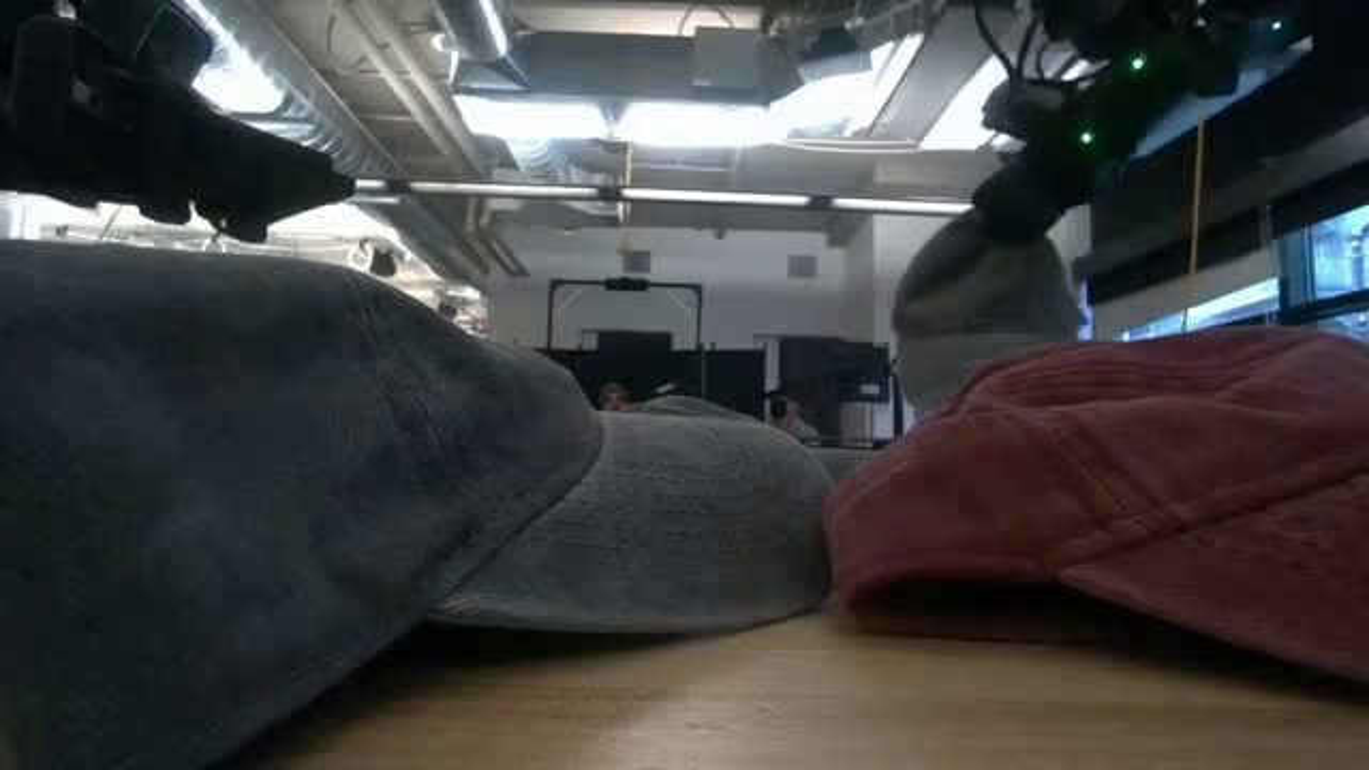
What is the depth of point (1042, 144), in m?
0.555
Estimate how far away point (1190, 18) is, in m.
0.506
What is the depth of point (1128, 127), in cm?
50.9
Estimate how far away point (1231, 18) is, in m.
0.455
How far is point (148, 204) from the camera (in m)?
0.370
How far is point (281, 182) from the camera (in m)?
0.357
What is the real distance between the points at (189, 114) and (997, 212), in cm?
52.6
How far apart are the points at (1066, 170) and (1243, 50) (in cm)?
12.5
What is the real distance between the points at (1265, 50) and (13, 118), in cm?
70.5
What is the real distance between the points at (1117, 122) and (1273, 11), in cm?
10.0
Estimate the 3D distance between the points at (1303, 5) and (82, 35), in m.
0.660
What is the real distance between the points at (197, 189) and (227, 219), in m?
0.063
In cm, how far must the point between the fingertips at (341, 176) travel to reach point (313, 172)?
2.3
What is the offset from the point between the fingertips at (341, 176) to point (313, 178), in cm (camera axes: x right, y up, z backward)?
-0.4, -0.8, 2.2
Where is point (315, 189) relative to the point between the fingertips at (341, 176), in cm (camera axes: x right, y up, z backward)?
-2.2, -0.3, -1.4
